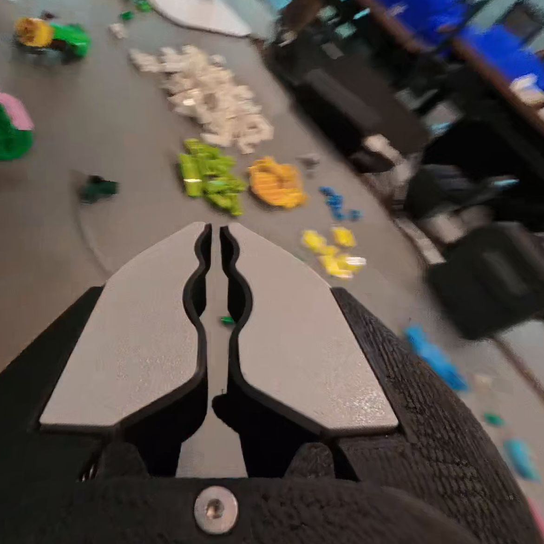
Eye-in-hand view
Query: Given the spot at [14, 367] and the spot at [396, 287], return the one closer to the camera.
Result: The spot at [14, 367]
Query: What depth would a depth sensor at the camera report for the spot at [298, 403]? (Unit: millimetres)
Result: About 71 mm
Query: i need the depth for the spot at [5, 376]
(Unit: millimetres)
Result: About 67 mm
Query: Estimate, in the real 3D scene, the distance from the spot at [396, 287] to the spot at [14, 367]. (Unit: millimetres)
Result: About 318 mm
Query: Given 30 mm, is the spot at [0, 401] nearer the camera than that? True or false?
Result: False
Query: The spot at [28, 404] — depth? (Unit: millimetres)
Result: About 63 mm
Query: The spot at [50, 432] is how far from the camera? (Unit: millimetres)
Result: About 60 mm
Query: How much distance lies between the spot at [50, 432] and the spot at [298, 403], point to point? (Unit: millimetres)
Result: About 43 mm
